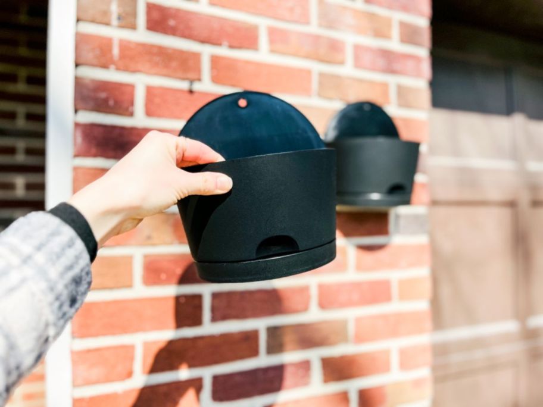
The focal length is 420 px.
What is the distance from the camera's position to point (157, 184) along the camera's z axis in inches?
22.2

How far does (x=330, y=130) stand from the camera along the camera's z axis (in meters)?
1.01

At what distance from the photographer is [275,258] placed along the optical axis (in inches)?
24.4

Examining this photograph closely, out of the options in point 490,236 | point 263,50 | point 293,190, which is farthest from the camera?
point 490,236

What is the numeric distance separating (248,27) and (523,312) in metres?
1.76

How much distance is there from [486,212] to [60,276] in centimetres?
178

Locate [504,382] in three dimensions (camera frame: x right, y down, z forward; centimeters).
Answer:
(100, 77, 182)

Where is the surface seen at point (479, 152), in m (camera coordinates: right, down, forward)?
(0.91, -0.22, 1.84)

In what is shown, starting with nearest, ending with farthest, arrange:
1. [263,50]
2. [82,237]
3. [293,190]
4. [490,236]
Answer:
[82,237]
[293,190]
[263,50]
[490,236]

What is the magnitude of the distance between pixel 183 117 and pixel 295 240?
0.42m

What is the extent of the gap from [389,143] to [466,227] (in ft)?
3.40

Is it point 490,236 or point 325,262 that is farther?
point 490,236

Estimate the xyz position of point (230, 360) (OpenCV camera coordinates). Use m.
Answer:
(-0.09, 0.34, 0.92)

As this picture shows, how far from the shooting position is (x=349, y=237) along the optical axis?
3.47ft

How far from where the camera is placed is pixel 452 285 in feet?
5.72

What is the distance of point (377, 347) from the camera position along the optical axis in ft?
3.54

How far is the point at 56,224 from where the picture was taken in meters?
0.49

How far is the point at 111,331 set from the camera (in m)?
0.83

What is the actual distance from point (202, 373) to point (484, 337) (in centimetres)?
140

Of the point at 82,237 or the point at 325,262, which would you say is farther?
the point at 325,262

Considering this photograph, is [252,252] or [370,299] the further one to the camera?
[370,299]

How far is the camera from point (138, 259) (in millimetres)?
855

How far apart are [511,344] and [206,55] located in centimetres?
180
